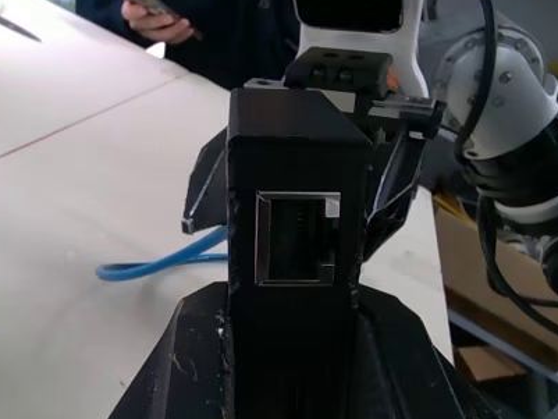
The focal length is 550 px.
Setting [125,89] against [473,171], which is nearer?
[473,171]

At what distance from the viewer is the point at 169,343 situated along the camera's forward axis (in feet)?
0.25

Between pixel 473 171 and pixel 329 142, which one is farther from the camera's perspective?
pixel 473 171

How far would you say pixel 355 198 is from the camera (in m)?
0.09

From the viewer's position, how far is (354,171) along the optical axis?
0.09 metres

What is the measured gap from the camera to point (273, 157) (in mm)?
85

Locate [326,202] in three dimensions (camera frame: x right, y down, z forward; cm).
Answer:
(0.7, -0.1, 8.6)

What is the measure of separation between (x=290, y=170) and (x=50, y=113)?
457 millimetres

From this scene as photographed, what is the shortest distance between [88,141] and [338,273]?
43.0 cm

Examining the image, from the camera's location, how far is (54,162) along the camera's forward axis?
41.9cm

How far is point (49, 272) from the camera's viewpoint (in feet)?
1.03

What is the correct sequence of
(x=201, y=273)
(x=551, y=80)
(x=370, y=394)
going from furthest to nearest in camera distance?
(x=201, y=273), (x=551, y=80), (x=370, y=394)

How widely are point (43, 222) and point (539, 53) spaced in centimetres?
30.3

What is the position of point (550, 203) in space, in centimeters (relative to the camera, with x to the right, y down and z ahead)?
(14.8, -0.2, 31.4)

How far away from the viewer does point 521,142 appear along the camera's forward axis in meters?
0.30

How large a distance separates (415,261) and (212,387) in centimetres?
52.5

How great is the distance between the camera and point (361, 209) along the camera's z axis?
8.7 cm

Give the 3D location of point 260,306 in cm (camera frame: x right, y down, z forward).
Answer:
(-0.3, 1.5, 8.5)

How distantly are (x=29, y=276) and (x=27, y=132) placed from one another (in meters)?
0.18

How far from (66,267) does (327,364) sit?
275 millimetres

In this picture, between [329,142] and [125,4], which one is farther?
[125,4]

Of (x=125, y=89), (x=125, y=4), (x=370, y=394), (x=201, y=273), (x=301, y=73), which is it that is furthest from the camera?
(x=125, y=4)

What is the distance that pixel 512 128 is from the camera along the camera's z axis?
0.30 meters
